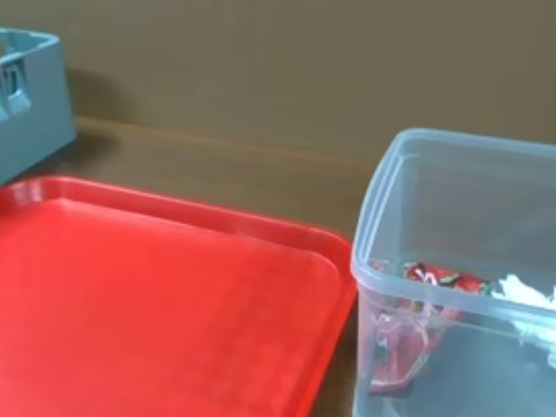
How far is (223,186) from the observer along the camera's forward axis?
0.57 metres

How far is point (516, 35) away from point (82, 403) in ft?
1.43

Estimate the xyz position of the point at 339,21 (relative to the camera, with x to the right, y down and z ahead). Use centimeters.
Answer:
(5.4, -16.8, 58.5)

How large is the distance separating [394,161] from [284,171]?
9.24 inches

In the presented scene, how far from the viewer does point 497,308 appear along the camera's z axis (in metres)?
0.26

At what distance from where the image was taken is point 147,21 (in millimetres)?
641

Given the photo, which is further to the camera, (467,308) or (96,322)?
(96,322)

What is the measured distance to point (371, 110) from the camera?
61.4 cm

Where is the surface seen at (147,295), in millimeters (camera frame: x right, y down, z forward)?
(-84, 56, 425)

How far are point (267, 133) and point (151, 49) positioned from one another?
14.3 centimetres

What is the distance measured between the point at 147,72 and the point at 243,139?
120 millimetres

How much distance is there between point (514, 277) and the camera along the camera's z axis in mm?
439

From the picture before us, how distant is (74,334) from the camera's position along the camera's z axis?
1.276 ft

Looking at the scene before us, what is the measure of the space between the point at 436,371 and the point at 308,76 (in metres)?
0.38

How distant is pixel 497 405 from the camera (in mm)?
290

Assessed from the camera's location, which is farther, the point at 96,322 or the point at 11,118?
the point at 11,118

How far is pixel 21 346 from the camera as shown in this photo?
37.8cm

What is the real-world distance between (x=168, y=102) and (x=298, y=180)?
176mm

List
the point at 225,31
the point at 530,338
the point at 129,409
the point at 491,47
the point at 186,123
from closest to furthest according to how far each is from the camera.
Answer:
the point at 530,338
the point at 129,409
the point at 491,47
the point at 225,31
the point at 186,123

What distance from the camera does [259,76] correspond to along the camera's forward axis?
63.2 centimetres

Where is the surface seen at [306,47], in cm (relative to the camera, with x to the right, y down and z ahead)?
(2.6, -14.9, 60.5)

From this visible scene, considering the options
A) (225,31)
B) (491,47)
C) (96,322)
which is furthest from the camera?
(225,31)

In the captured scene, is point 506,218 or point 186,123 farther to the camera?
point 186,123
